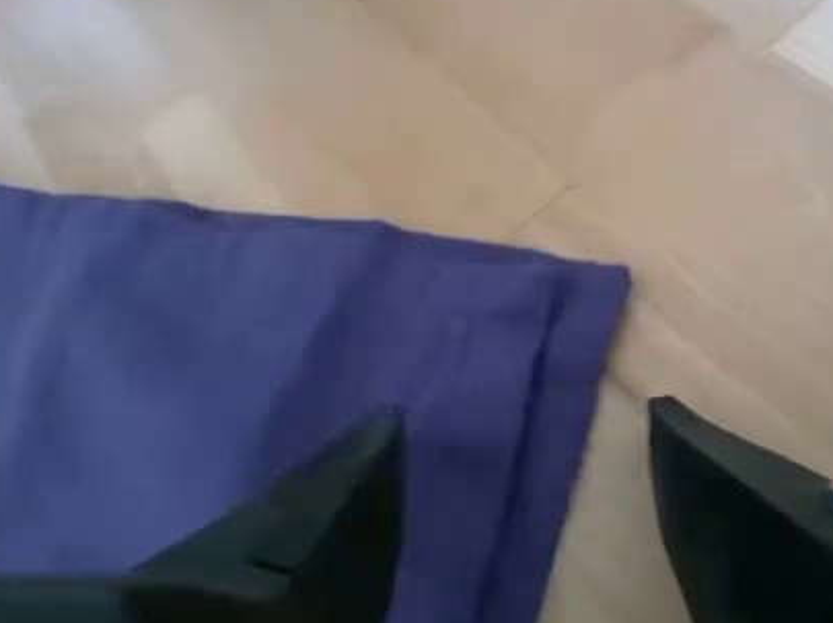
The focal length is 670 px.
Tell me which way, left or right, the TCP should go for the fabric near [93, 354].
Left

Looking at this photo, what's the depth of the fabric near [93, 354]? Answer in cm. A rough figure will do.
Roughly 15 cm

